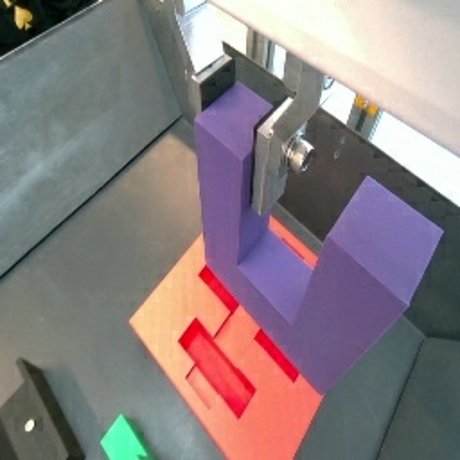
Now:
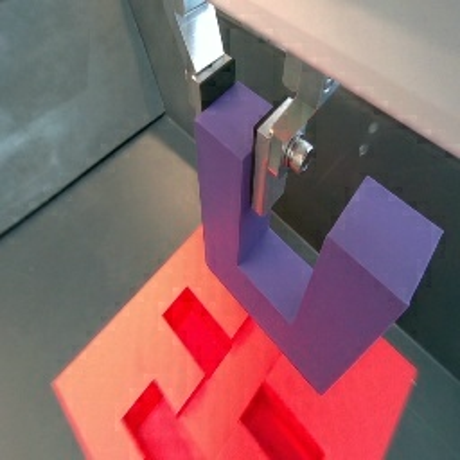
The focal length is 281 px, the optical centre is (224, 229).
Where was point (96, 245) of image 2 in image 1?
[137, 227]
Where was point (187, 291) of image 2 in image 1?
hidden
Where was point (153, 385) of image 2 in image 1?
[196, 320]
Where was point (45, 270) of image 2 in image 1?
[101, 247]
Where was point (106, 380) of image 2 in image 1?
[165, 317]
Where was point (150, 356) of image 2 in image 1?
[193, 301]
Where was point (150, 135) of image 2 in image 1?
[170, 136]
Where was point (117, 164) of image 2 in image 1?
[146, 161]
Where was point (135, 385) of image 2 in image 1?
[185, 320]
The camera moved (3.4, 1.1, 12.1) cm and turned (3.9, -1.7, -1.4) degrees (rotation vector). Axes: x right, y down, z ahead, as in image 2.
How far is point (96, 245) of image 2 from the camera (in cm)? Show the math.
Same point in image 1: (137, 227)
Lens distortion: small
Without the rotation = (137, 227) rotated by (-3.9, 1.7, 1.4) degrees = (146, 244)
Shift in x = 146 - 96 = 50 px
Pixels from centre = 146 - 224 = -78 px
Depth = (focal length * move right - pixels from centre * move ahead) / shift = (281 * 3.4 - (-78) * 12.1) / 50 = (955.4 - (-943.8)) / 50 = 1899.2 / 50 = 38.0 cm
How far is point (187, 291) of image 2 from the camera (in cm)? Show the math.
Same point in image 1: hidden, so can't triangulate
Estimated depth ~ 29.5 cm
